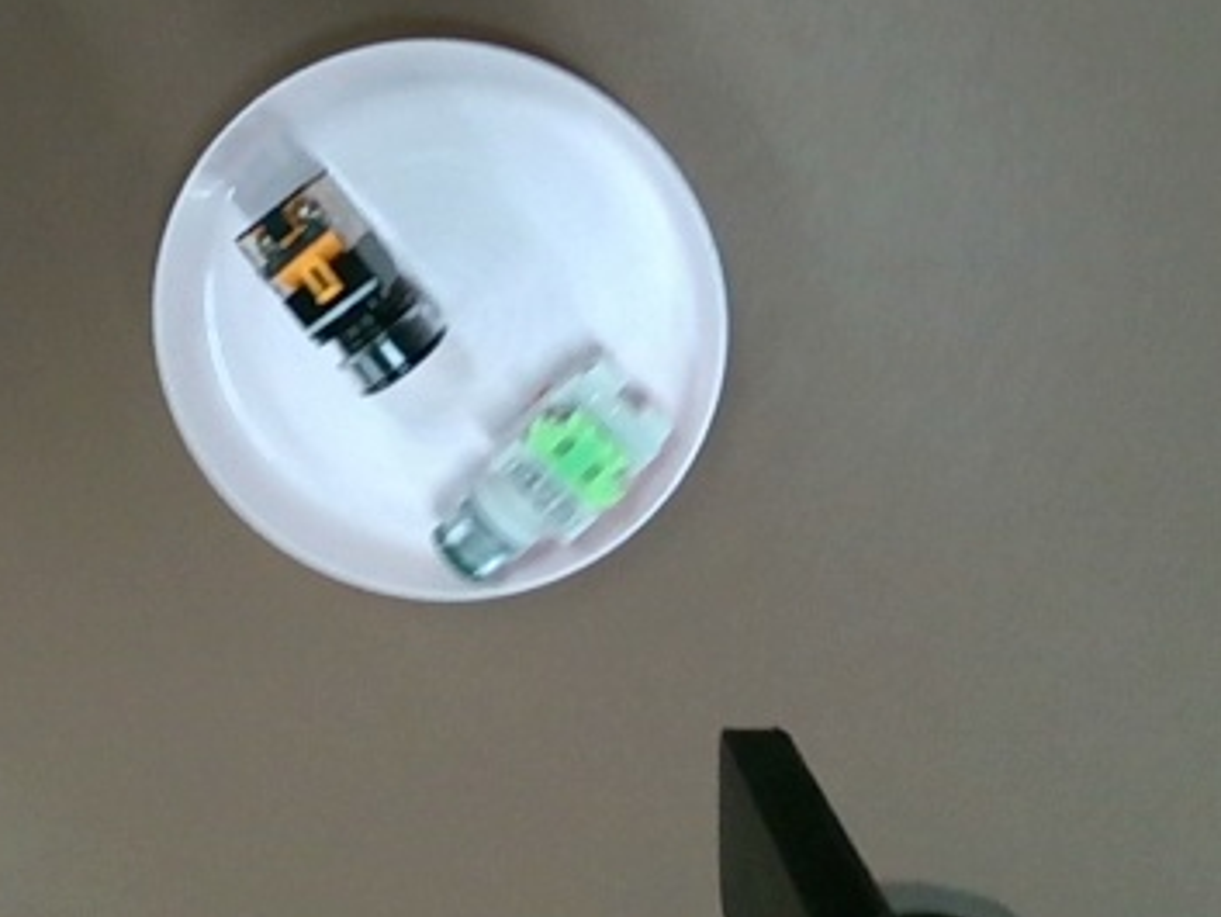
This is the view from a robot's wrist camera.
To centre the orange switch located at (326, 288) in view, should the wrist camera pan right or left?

left

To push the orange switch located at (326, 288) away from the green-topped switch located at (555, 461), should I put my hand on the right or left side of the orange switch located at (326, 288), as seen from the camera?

right

